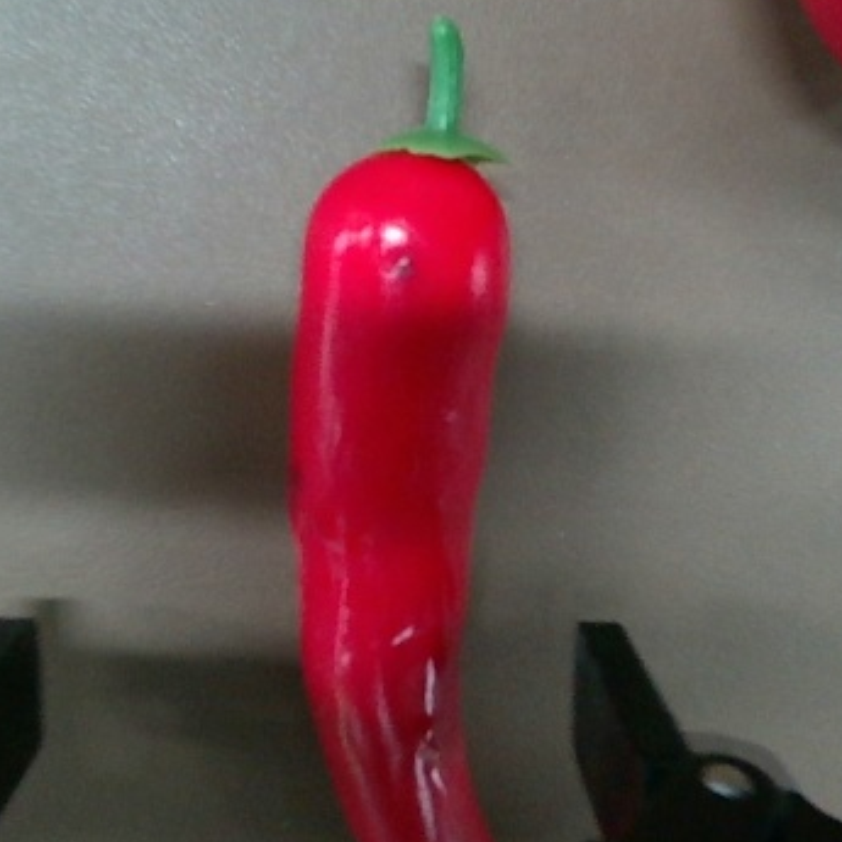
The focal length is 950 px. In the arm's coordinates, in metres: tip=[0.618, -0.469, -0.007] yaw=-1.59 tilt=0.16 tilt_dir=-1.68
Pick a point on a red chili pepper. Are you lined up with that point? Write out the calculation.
Red chili pepper: pixel (401, 318)
Going straight down, the gripper lands at: (309, 643)
Offset right in the image ~ 0.013 m
Offset up in the image ~ 0.059 m
Image right, in the arm's axes = (cos(yaw), sin(yaw)) = (cos(-1.59), sin(-1.59)) = (-0.019, -1.000)
Image up, in the arm's axes = (-sin(yaw), cos(yaw)) = (1.000, -0.019)
Move = offset right * image right + offset up * image up = 0.013 * (-0.019, -1.000) + 0.059 * (1.000, -0.019) = (0.059, -0.014) m
Target = tip + move = (0.618, -0.469) + (0.059, -0.014) = (0.677, -0.483) m
Length of the move = sqrt(0.059**2 + (-0.014)**2) = 0.061 m
Lined up (within 0.02 m)? 0.061 >= 0.02, so no
